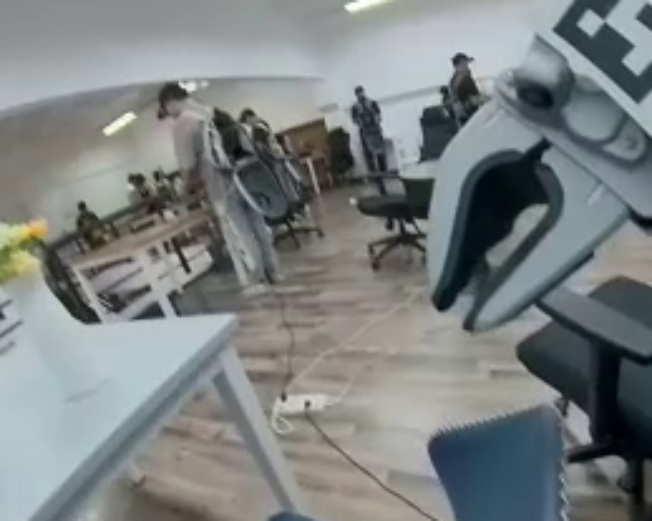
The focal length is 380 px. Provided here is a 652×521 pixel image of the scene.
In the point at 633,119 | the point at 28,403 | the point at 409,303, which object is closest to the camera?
the point at 633,119

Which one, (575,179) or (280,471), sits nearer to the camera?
(575,179)

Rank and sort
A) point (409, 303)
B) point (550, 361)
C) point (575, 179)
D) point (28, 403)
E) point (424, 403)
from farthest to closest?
point (409, 303) > point (424, 403) > point (550, 361) > point (28, 403) > point (575, 179)

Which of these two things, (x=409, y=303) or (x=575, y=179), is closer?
(x=575, y=179)

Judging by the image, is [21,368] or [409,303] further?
[409,303]

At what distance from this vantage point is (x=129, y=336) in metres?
0.81

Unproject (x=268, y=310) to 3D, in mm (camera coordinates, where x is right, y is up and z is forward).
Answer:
(-421, -354, 2732)

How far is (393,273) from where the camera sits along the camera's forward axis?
2766 mm

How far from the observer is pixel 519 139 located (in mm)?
189

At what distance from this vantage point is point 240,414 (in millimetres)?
751

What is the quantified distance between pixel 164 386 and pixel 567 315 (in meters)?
0.69

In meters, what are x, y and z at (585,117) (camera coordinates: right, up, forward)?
(0.114, 0.071, 0.156)

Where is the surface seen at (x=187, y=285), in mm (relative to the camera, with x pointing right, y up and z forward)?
(-1470, -227, 3968)

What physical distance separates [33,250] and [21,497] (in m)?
0.41

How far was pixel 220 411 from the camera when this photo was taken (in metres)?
1.72

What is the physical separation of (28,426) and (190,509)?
88.8 cm

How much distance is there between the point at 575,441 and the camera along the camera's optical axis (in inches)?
39.55

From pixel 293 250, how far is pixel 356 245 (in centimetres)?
74.7

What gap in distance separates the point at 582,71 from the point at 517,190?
0.276ft

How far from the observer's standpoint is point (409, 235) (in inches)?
118.78

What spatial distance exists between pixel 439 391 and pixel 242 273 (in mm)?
2231

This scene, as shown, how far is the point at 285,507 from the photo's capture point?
0.86 meters

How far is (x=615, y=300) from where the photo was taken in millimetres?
883
